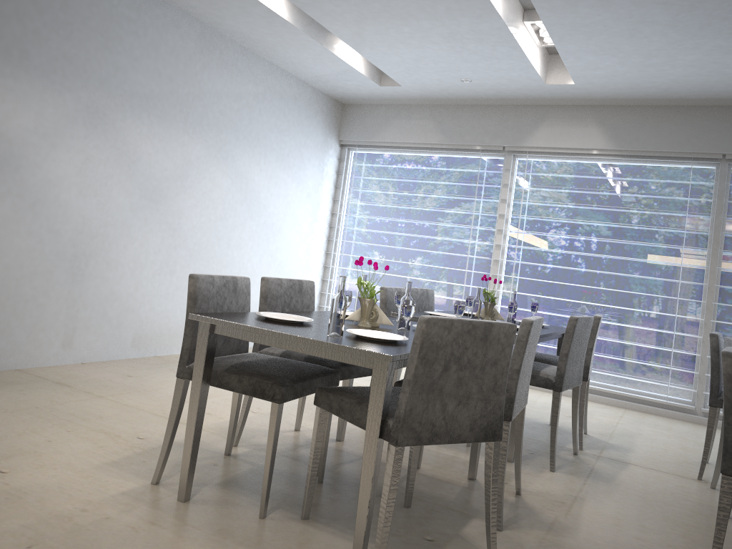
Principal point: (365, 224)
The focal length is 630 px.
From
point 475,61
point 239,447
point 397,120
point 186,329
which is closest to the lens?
point 186,329

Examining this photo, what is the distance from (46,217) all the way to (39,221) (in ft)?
0.15

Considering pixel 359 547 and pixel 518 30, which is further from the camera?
pixel 518 30

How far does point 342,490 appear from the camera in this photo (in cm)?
246

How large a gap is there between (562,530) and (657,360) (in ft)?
10.8

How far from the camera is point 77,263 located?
13.0ft

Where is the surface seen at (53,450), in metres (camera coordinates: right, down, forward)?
(-1.22, 0.88, 2.46)

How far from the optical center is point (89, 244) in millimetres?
4039

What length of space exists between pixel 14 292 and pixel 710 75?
471cm

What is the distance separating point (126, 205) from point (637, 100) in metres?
4.06

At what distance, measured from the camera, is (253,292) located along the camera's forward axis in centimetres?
559

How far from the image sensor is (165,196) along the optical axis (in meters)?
4.57

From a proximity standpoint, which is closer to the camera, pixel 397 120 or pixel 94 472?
pixel 94 472

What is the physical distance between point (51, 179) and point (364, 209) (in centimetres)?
339

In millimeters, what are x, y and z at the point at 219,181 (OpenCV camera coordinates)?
(-1173, -349, 5069)

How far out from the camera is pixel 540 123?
5.68m

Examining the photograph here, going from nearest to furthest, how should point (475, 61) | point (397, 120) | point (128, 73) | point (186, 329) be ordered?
1. point (186, 329)
2. point (128, 73)
3. point (475, 61)
4. point (397, 120)

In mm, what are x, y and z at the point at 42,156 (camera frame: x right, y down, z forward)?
(-1892, -401, 3697)

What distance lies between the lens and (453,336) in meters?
1.86

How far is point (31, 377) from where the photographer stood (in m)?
3.53

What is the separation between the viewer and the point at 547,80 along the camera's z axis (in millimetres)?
5104

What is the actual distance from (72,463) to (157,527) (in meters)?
0.62

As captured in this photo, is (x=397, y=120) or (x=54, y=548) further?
(x=397, y=120)
